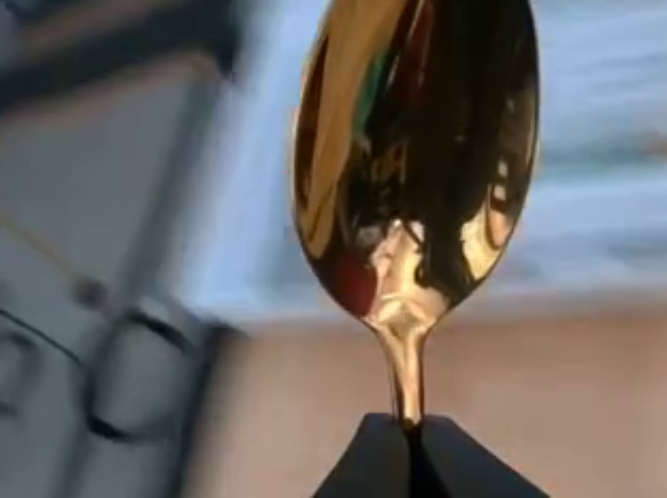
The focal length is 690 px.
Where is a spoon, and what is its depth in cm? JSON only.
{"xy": [416, 124], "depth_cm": 9.4}
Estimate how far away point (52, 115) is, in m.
2.643
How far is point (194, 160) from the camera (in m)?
2.054
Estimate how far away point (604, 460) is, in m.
0.311
